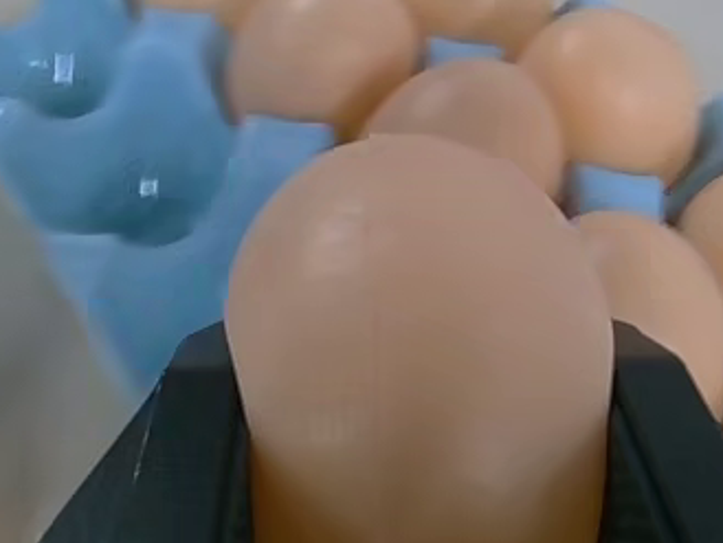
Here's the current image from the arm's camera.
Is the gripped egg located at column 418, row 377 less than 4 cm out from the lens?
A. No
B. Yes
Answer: A. No
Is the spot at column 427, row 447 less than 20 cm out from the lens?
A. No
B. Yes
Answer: B. Yes
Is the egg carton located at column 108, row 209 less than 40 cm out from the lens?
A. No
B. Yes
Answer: B. Yes
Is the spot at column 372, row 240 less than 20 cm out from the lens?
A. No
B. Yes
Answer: B. Yes
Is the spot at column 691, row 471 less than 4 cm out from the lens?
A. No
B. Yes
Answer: A. No
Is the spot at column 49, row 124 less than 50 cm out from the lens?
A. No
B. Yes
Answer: B. Yes
